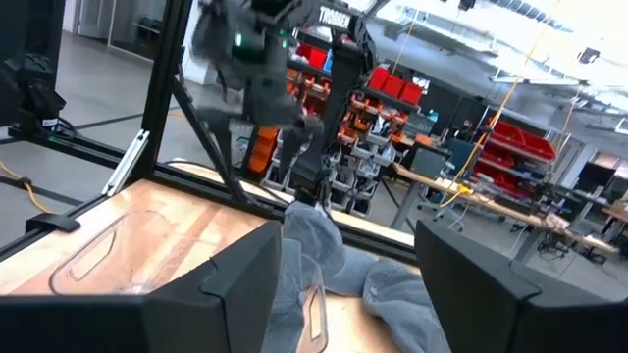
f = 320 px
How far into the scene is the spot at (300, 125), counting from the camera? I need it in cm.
Looks like 46.4 cm.
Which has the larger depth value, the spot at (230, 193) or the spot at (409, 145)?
My answer is the spot at (409, 145).
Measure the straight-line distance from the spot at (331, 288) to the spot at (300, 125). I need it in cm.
roughly 28.6 cm
